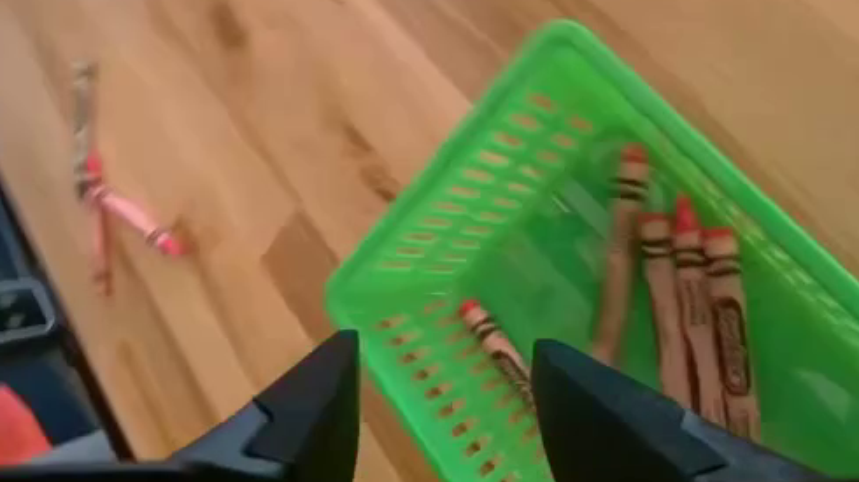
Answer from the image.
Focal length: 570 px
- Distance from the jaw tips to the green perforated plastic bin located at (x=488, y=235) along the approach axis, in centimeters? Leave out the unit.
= 10.1
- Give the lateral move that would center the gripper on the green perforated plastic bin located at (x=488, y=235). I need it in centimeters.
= right: 1.8
